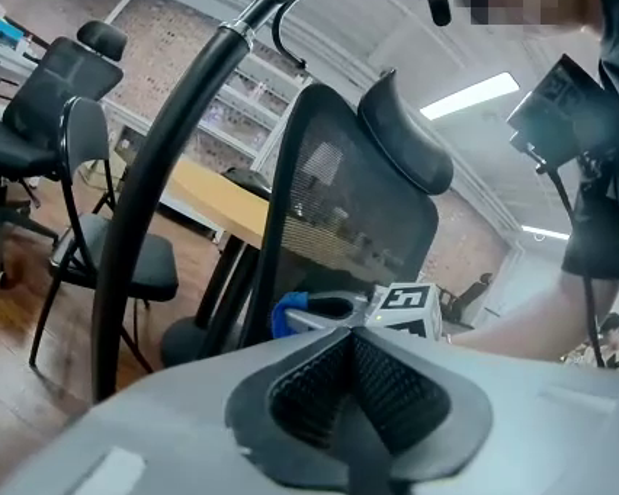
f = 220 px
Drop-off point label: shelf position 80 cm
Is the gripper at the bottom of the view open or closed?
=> The gripper looks closed, with its two jaws meeting at the tip.
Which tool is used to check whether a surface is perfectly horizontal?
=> A spirit level
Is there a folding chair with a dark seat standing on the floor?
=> Yes, a dark folding chair is standing on the floor on the left.
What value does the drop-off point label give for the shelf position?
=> 80 cm
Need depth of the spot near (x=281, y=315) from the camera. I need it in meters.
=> 0.304 meters
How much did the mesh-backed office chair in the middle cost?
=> I can't tell the chair's price from a photo.
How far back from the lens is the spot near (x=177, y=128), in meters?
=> 0.218 meters
